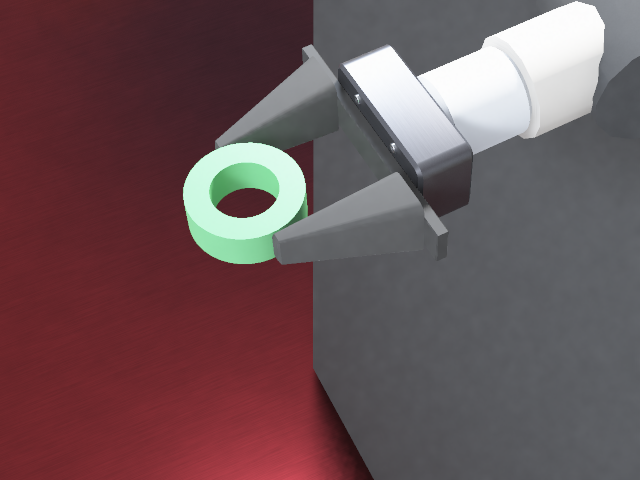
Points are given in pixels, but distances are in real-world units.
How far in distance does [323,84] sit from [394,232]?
0.278ft

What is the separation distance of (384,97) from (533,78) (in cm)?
7.0

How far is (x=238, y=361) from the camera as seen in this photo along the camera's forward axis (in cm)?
184.5

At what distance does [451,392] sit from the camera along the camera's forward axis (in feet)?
4.311

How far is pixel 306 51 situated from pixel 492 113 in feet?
0.322

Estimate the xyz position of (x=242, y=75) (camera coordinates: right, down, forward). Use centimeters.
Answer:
(-12.5, -26.6, 215.7)

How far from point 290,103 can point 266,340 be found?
4.121 ft

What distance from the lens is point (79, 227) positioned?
6.489ft

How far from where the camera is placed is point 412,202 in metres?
0.587

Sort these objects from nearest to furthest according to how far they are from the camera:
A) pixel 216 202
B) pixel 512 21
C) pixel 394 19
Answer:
pixel 216 202
pixel 512 21
pixel 394 19

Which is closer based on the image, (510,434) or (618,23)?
(618,23)

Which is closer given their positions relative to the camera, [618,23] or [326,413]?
[618,23]

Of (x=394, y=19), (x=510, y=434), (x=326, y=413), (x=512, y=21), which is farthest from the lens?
(x=326, y=413)

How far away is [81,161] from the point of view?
205.1cm

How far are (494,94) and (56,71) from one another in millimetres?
1635

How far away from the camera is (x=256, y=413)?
179.8 cm

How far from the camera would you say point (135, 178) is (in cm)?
203.3

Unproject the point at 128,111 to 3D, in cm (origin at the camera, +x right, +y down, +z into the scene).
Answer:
(-30.2, -20.3, 211.1)

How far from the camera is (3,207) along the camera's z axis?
6.558ft

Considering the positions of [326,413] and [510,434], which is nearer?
[510,434]

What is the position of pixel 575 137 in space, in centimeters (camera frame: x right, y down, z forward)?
(16.8, -6.8, 88.1)

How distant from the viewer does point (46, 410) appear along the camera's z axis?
1799mm

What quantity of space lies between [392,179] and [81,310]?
1.355m
